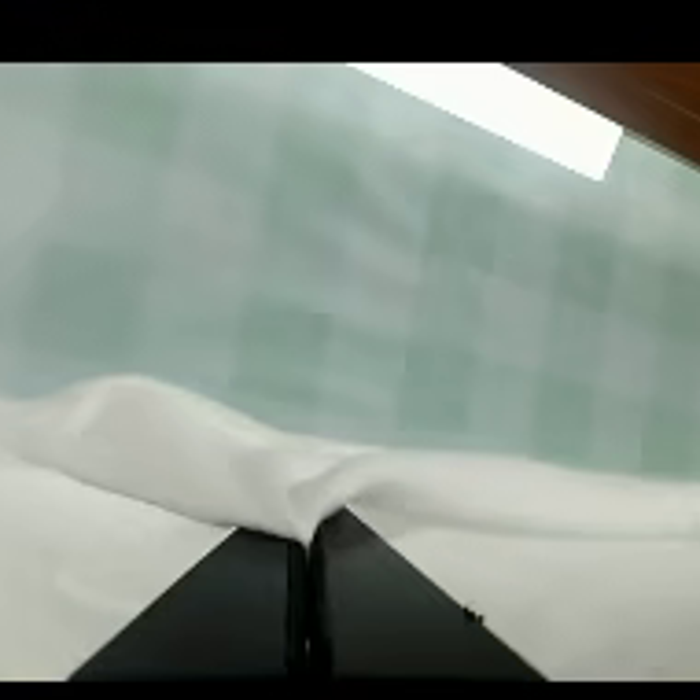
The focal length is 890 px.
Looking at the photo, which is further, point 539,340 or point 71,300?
point 539,340

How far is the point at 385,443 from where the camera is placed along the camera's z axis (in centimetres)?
36.4

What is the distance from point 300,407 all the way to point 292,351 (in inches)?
0.85

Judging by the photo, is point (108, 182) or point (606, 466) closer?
point (108, 182)

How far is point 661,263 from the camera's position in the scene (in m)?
0.467

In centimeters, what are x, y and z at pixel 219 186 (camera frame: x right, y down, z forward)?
(-4.9, -6.1, 33.1)

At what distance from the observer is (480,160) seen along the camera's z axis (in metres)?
0.403

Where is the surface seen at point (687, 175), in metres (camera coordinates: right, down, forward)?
(0.179, -0.093, 0.483)

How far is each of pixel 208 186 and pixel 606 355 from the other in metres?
0.219

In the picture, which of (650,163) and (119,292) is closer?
(119,292)

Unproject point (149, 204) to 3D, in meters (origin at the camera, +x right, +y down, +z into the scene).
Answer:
(-0.072, -0.052, 0.316)

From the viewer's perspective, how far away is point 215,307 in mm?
326

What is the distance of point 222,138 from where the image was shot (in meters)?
0.334

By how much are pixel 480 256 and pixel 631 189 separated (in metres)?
0.110

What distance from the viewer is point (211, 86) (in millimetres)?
333

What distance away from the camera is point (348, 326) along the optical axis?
1.175 ft

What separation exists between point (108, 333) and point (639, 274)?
27.8 cm

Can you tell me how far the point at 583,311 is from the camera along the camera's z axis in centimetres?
43.3

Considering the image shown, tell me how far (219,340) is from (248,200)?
55 mm

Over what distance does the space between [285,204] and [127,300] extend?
0.076m

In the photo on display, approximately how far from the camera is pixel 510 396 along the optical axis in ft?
1.324
